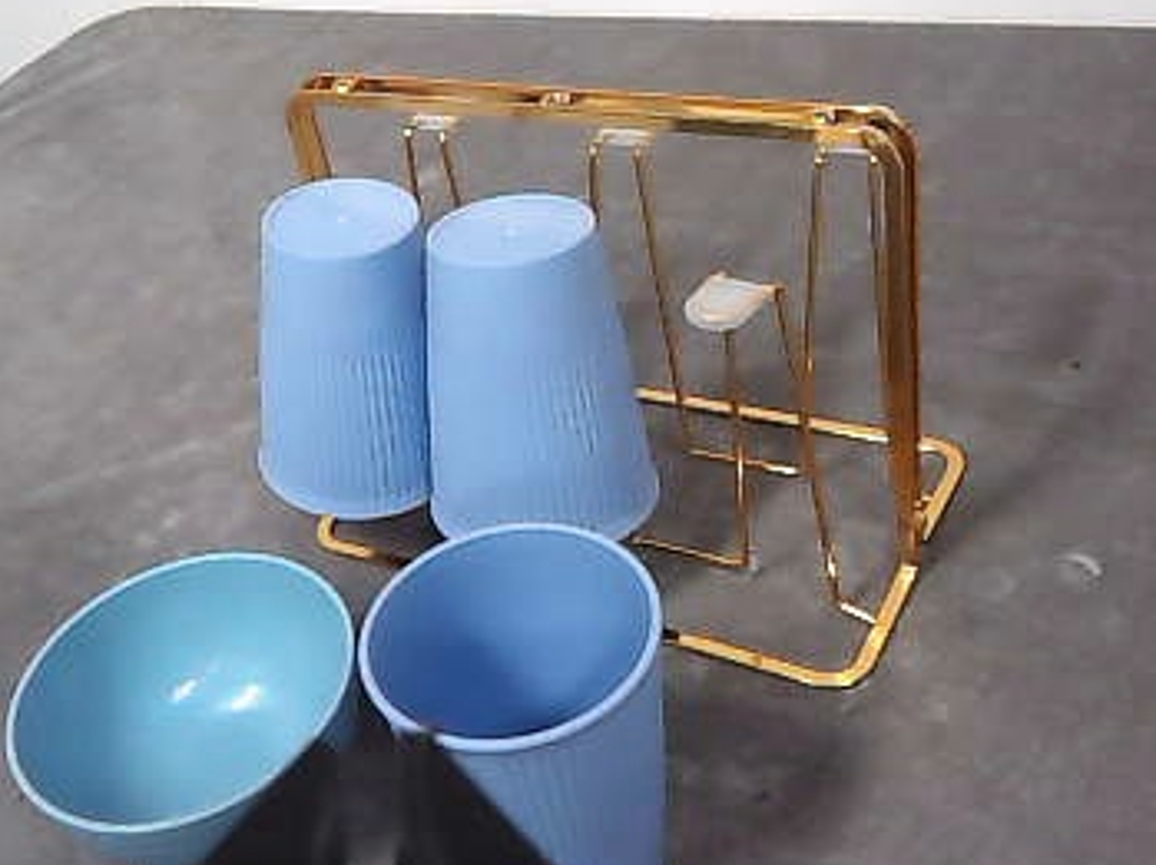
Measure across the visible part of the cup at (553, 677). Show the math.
True size ≈ 9.0 cm
Opposite edges: (422, 557), (664, 779)
Size in the image = √((664 - 422)² + (779 - 557)²) = 328 px
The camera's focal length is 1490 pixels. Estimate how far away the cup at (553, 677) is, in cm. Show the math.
Depth = focal length × true size / size in the image = 1490 × 9.0 / 328 = 40.9 cm
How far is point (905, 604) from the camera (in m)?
0.511
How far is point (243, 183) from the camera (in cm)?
89.0
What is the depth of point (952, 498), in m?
0.545
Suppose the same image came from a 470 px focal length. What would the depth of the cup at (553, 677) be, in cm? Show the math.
Depth = focal length × true size / size in the image = 470 × 9.0 / 328 = 12.9 cm
